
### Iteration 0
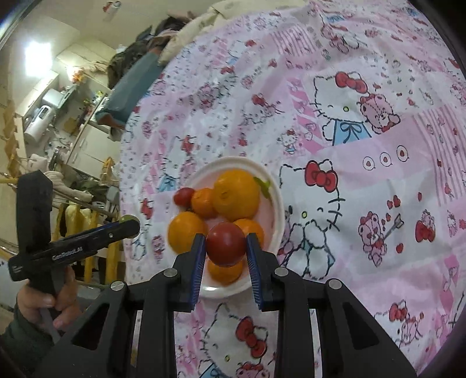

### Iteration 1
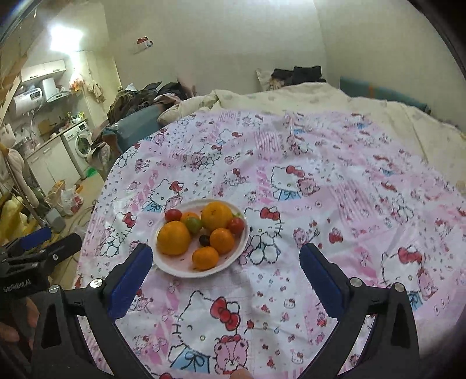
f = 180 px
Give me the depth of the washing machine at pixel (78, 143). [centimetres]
197 cm.
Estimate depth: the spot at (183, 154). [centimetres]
57 cm.
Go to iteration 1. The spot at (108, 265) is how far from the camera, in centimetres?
29 cm.
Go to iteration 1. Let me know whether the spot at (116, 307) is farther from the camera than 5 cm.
Yep.
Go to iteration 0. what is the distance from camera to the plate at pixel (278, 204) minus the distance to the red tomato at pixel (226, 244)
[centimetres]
8 cm.
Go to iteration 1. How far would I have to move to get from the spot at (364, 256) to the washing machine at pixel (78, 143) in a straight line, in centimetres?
315 cm.
